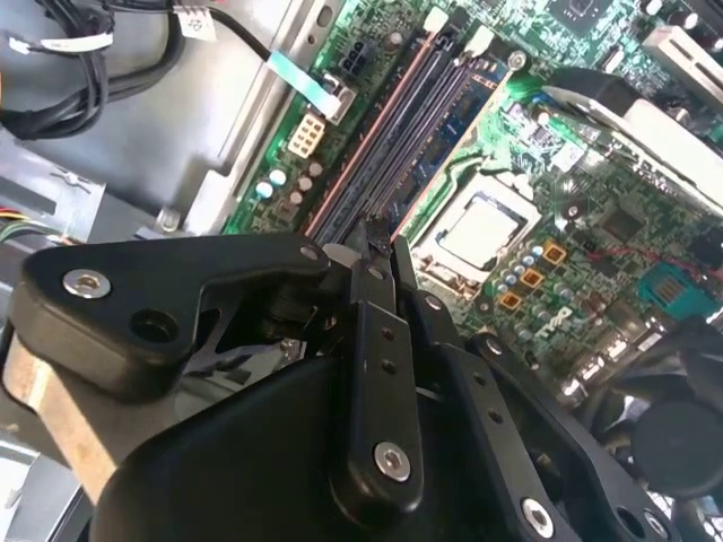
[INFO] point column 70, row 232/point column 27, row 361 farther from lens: Point column 70, row 232
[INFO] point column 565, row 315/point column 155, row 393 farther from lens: Point column 565, row 315
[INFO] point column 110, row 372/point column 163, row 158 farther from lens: Point column 163, row 158
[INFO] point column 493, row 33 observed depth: 18.3 cm
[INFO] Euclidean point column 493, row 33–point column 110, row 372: 18.8 cm
